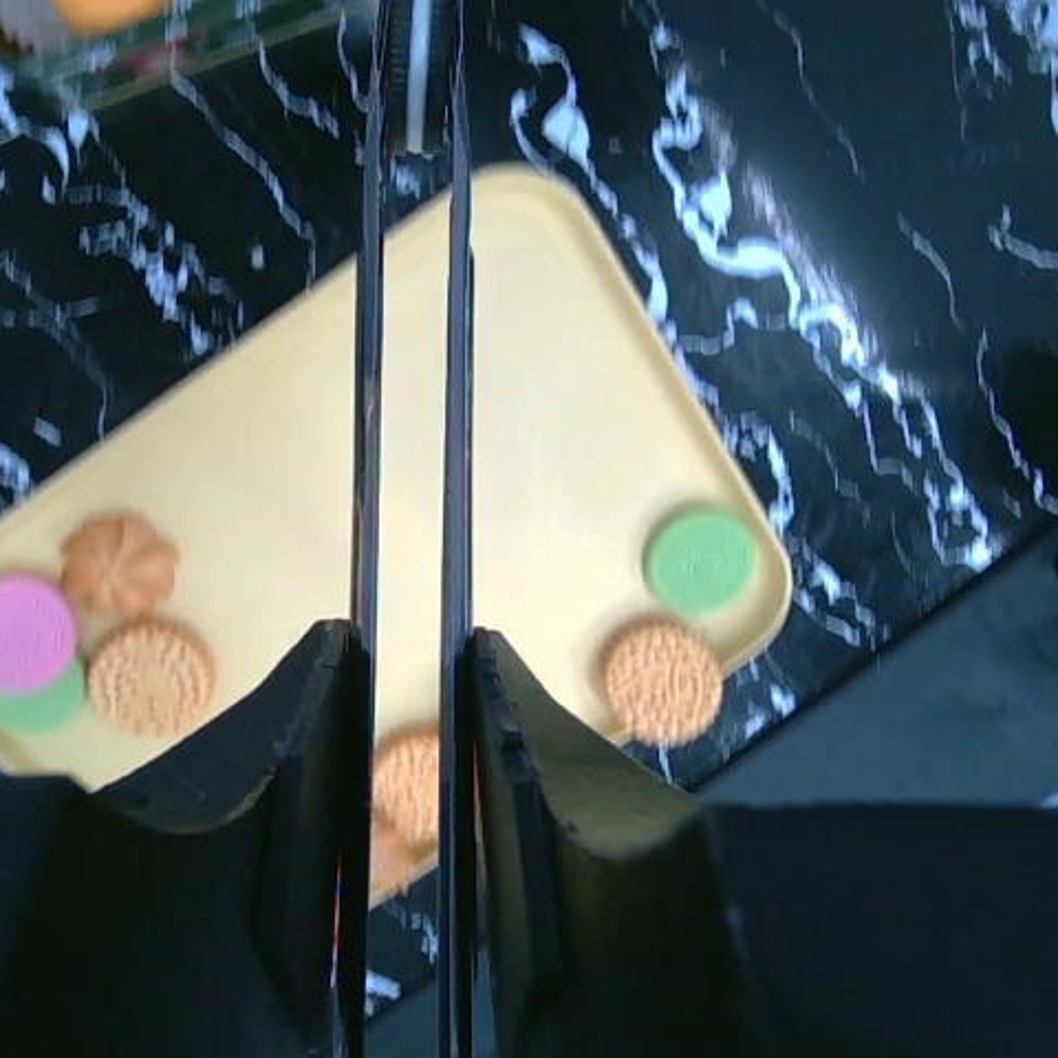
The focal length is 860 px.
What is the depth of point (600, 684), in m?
0.37
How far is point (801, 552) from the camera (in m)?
0.36
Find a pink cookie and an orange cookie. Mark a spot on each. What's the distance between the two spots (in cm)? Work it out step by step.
Pink cookie: pixel (16, 633), depth: about 32.3 cm
Orange cookie: pixel (148, 677), depth: about 33.6 cm
Offset across the image: about 5.0 cm
Depth offset = 33.6 - 32.3 = 1.3 cm
Distance = sqrt(offset across the image^2 + depth offset^2) = sqrt(5.0^2 + 1.3^2) = 5.2 cm
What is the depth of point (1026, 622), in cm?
38.0
